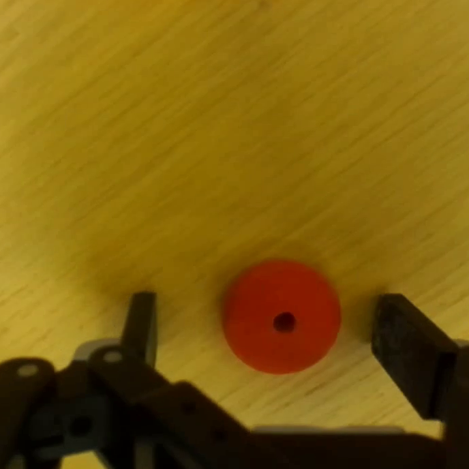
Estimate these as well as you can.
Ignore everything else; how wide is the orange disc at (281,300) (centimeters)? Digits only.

3.6

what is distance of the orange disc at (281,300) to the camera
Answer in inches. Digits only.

6.1

